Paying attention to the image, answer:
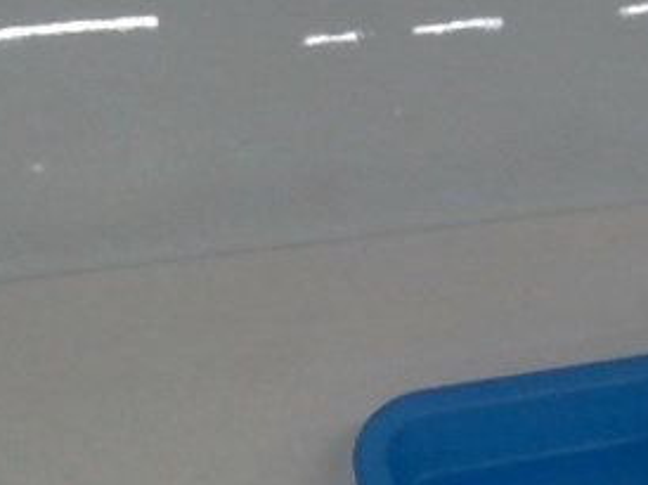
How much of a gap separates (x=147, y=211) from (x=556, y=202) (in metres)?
0.235

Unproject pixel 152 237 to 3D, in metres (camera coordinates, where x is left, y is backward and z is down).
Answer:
(0.094, -0.543, -0.001)

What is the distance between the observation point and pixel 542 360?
454 millimetres

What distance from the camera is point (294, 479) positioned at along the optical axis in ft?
1.331

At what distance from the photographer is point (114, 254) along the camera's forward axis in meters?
0.543

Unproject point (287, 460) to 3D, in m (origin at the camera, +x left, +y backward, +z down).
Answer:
(0.016, -0.413, 0.095)

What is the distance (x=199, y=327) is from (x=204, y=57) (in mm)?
141

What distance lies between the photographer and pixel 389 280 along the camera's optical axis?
0.511m

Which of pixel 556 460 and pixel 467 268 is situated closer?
pixel 556 460

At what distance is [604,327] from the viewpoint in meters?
0.472

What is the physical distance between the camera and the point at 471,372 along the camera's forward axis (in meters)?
0.450

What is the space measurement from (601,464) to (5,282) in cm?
32.6

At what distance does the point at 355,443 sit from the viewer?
1.240 ft

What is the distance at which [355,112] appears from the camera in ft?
1.748

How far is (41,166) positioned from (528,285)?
26.4 centimetres

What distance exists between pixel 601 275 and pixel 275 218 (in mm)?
182

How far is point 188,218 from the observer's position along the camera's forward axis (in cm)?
54.2

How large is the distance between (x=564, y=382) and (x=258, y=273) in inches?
7.37

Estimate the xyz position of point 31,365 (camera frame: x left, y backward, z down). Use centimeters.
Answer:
(14.1, -47.3, 6.1)
